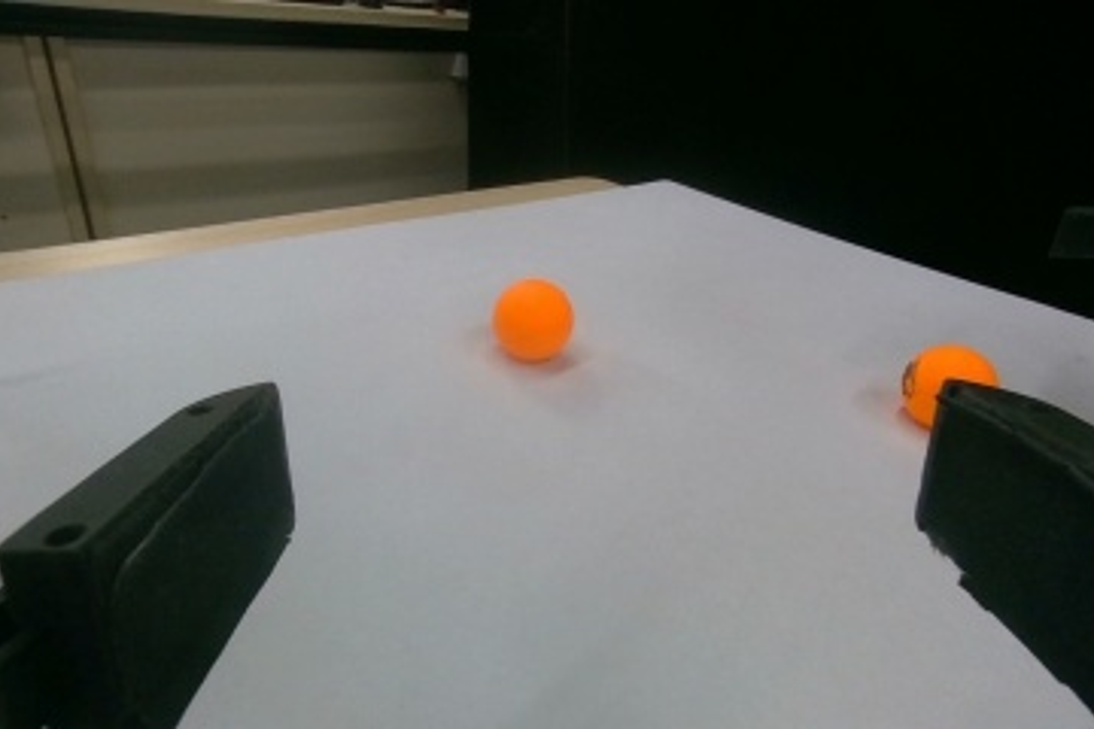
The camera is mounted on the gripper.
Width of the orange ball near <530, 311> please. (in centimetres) 3.7
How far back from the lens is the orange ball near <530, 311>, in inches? 12.1
